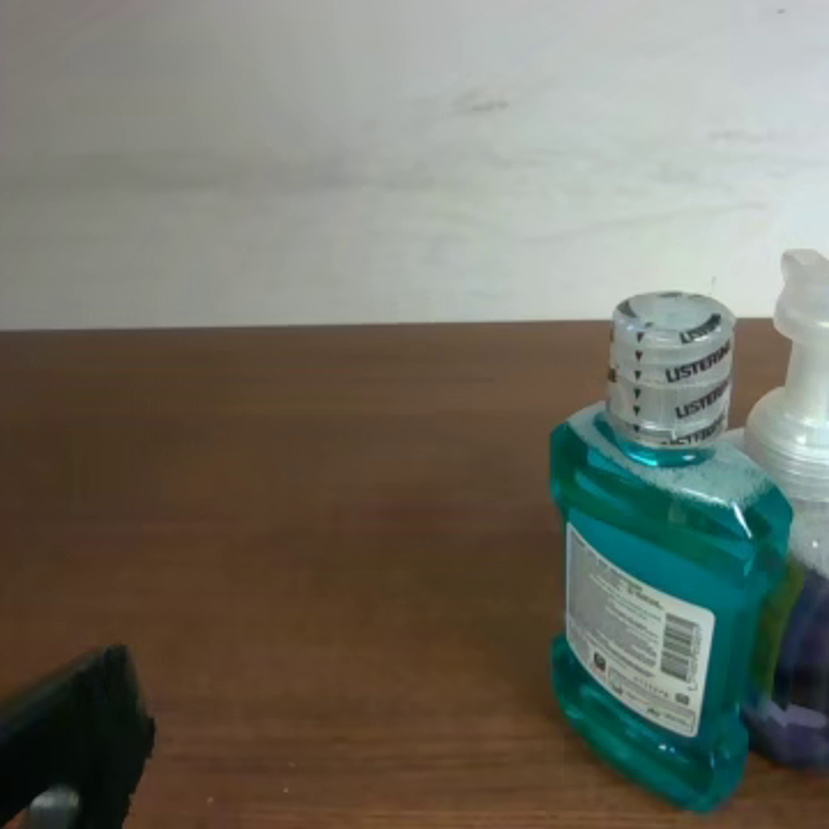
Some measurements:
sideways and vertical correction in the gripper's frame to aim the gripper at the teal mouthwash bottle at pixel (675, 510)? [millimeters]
right by 44mm, down by 37mm
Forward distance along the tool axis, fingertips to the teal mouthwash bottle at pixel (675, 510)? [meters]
0.096m
